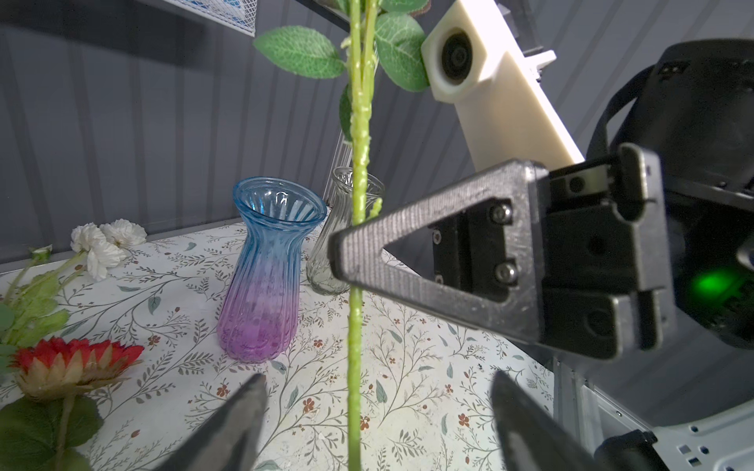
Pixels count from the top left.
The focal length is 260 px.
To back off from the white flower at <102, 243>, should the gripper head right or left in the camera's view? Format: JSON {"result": "right"}
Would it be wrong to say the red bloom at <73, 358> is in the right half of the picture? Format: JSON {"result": "yes"}
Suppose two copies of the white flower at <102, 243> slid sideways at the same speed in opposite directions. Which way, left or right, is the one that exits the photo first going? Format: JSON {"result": "left"}
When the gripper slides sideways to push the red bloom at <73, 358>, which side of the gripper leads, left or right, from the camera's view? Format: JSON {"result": "left"}
